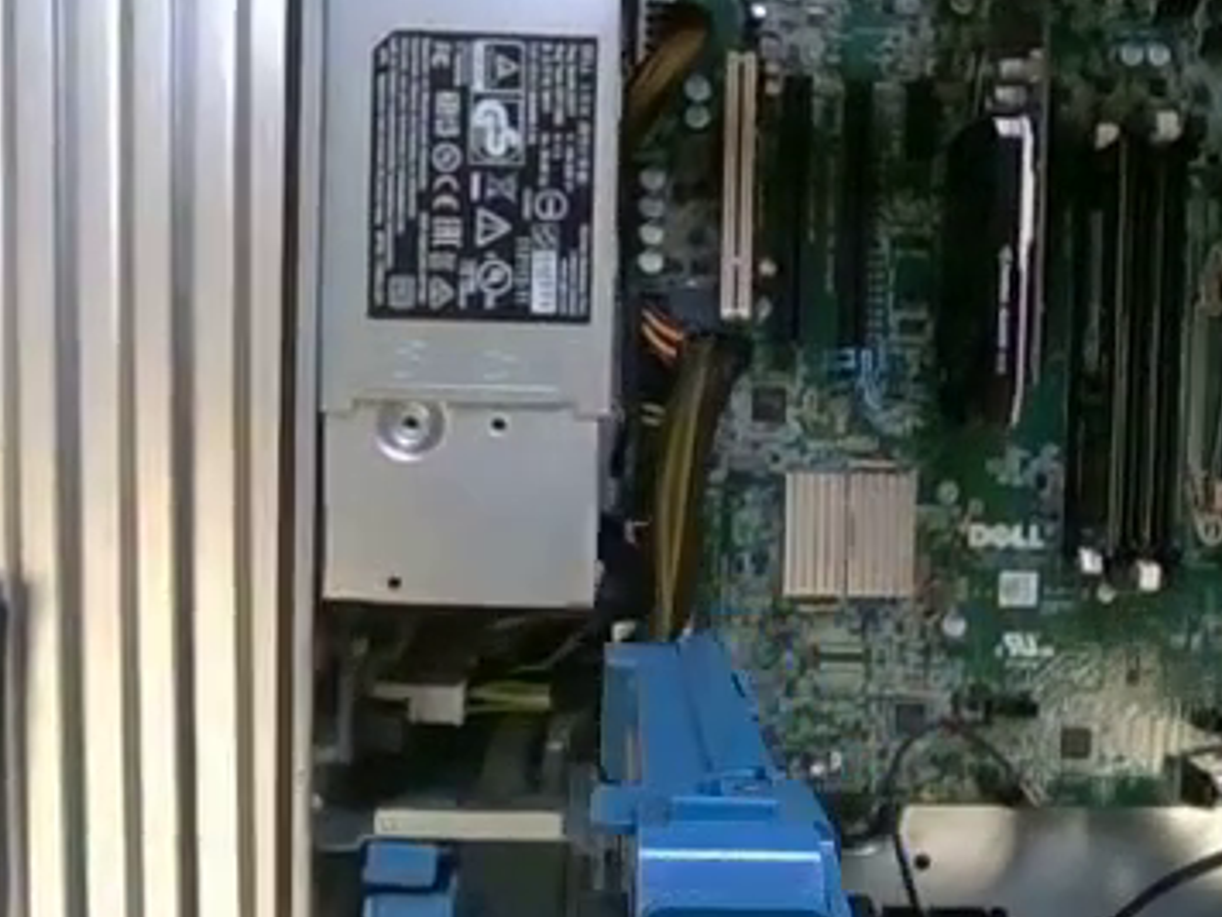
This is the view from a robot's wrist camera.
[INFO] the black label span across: 49 millimetres.
